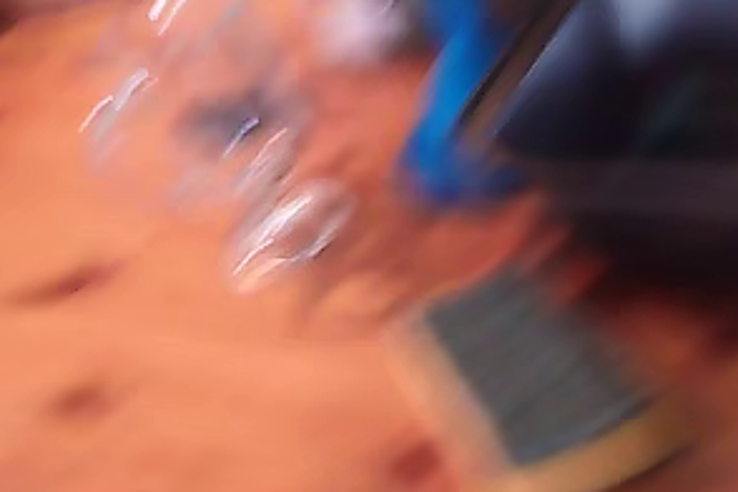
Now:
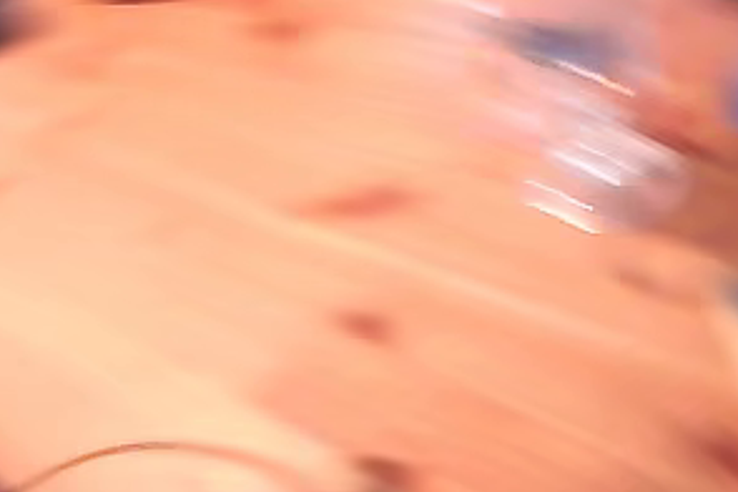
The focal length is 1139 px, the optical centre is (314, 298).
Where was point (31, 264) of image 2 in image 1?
out of view
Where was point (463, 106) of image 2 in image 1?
[149, 181]
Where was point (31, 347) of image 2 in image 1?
out of view
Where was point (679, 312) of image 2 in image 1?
[359, 342]
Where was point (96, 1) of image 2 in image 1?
out of view
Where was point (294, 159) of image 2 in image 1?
out of view
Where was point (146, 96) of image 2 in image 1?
out of view
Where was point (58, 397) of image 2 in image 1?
out of view
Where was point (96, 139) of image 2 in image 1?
out of view
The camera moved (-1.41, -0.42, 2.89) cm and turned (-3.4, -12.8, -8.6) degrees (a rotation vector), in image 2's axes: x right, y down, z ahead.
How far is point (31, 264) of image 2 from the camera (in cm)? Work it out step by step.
In image 1: out of view, so can't triangulate
Estimated depth ~ 63.6 cm
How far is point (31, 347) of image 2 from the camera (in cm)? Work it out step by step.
In image 1: out of view, so can't triangulate
Estimated depth ~ 57.5 cm
